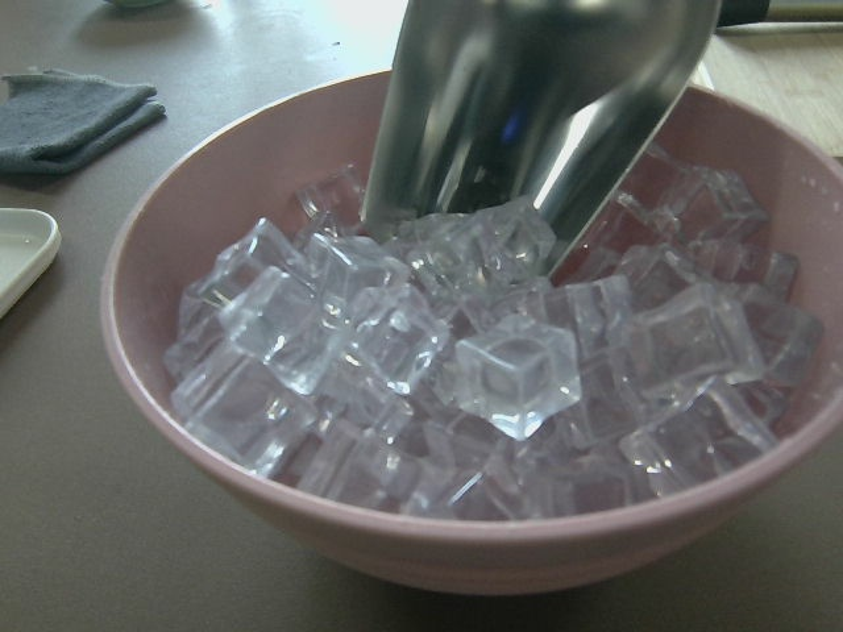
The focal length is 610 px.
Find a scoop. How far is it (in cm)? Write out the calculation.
Position in the image: (527, 107)
Edge pixels: (386, 94), (658, 129)
Size in the image = √((658 − 386)² + (129 − 94)²) = 274 px
Real size ≈ 9.0 cm
Depth = focal length × real size ÷ size in the image = 610 × 9.0 ÷ 274 = 20.0 cm
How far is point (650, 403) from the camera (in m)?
0.15
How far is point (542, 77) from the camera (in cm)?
18.1
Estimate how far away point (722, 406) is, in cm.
14.3
